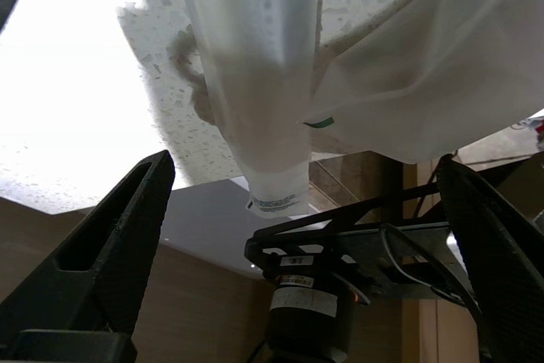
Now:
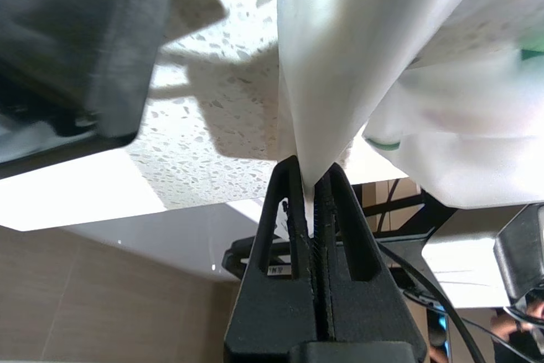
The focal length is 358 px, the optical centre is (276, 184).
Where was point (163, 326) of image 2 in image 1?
[204, 321]
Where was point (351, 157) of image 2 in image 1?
hidden
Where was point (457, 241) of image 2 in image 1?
hidden
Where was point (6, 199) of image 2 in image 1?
[29, 179]
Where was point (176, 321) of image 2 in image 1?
[217, 317]
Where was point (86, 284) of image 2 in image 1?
hidden
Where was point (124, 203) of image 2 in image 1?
hidden
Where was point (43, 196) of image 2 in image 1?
[59, 175]
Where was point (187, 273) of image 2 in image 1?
[229, 271]
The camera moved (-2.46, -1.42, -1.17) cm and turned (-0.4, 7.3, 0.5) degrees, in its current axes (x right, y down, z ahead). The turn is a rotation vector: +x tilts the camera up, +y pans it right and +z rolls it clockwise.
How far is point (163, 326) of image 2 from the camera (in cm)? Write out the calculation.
In image 1: (204, 321)
Lens distortion: small
Corrected for the turn = (204, 321) rotated by (0.4, -7.3, -0.5) degrees = (157, 324)
Parallax in x = 157 − 163 = -6 px, too small to triangulate
Depth by eye ≈ 180.2 cm
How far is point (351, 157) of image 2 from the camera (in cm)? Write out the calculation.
In image 1: hidden, so can't triangulate
Depth by eye ≈ 15.6 cm
